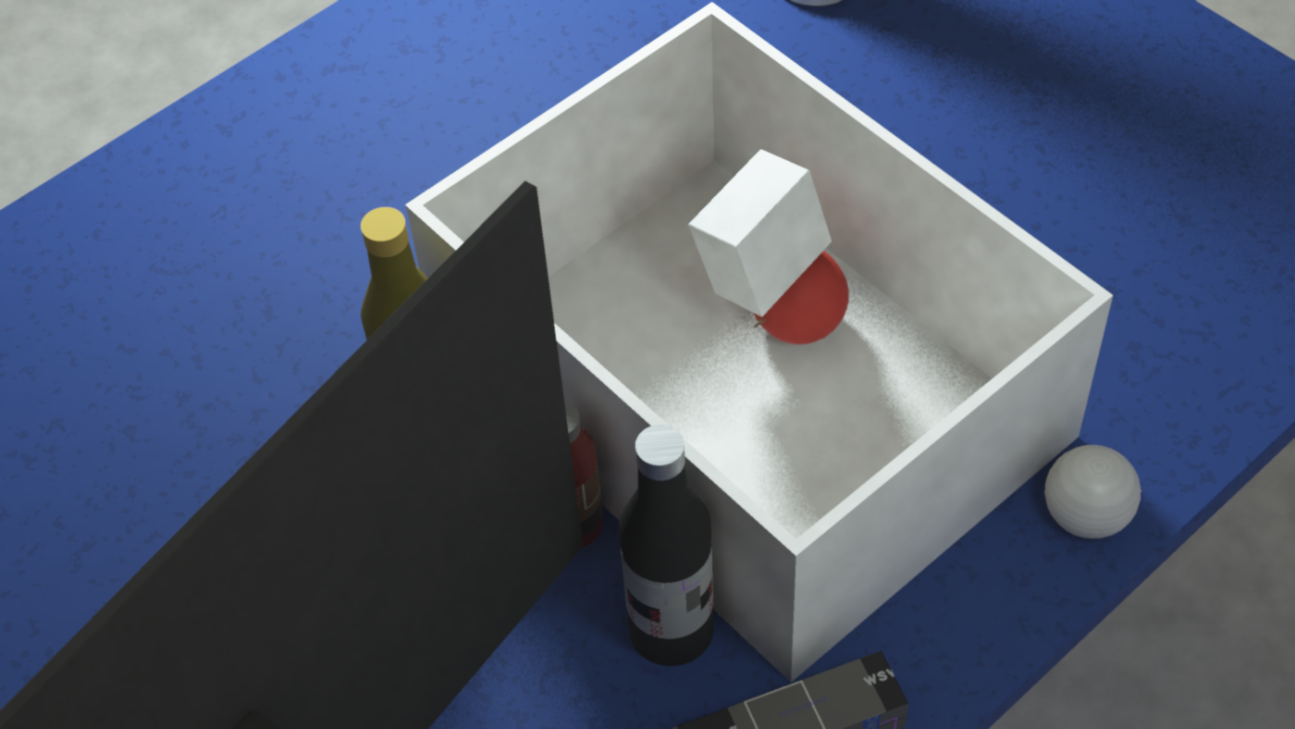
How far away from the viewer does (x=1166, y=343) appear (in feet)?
4.948

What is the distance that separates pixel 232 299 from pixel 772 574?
0.553 m

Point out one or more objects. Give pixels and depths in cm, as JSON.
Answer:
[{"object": "box", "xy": [760, 232], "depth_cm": 139.7}]

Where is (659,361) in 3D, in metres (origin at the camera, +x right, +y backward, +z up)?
(0.010, -1.514, 0.003)

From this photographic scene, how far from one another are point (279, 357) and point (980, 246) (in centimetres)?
55.1

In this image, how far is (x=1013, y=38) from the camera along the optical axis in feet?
5.618

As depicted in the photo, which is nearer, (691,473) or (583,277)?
(691,473)

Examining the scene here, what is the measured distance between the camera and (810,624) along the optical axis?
4.285 feet

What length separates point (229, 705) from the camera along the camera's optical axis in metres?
1.021

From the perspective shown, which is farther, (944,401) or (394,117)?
(394,117)

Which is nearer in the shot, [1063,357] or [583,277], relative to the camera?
[1063,357]

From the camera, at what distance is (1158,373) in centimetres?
149.2

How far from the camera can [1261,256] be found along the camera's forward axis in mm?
1555

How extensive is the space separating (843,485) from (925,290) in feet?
0.557

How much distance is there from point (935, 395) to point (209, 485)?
55.3 cm

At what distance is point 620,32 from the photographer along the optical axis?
1.736 meters

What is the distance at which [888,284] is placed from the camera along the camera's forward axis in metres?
1.531

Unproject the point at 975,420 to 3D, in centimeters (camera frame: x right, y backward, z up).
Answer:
(21.6, -128.7, -3.7)
